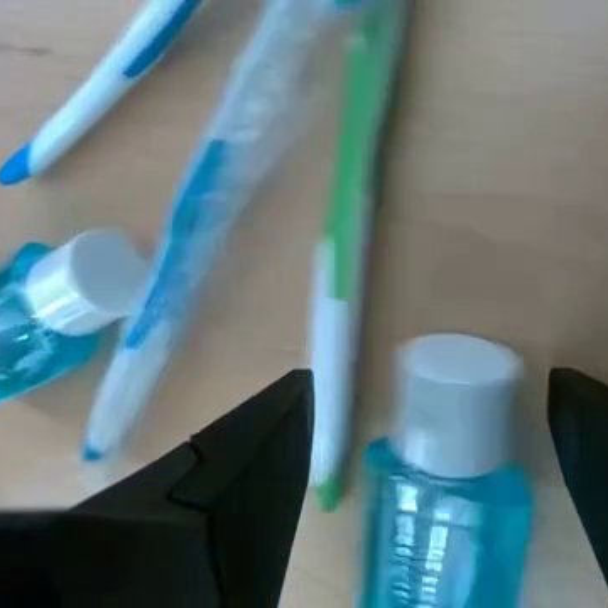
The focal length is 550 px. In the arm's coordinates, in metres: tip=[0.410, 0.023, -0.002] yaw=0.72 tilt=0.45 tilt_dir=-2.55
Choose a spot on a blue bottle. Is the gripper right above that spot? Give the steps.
Blue bottle: pixel (443, 490)
Where the gripper would land: (438, 392)
Error right in the image ≈ 0.006 m
Error up in the image ≈ -0.014 m
Image right, in the arm's axes = (cos(yaw), sin(yaw)) = (cos(0.72), sin(0.72)) = (0.752, 0.659)
Image up, in the arm's axes = (-sin(yaw), cos(yaw)) = (-0.659, 0.752)
Move = error right · image right + error up · image up = 0.006 · (0.752, 0.659) + (-0.014) · (-0.659, 0.752) = (0.014, -0.007) m
Goal = tip + move = (0.410, 0.023) + (0.014, -0.007) = (0.424, 0.016) m
Distance to move = √(0.014² + (-0.007)²) = 0.016 m
Lined up (within 0.02 m)? 0.016 < 0.02, so yes
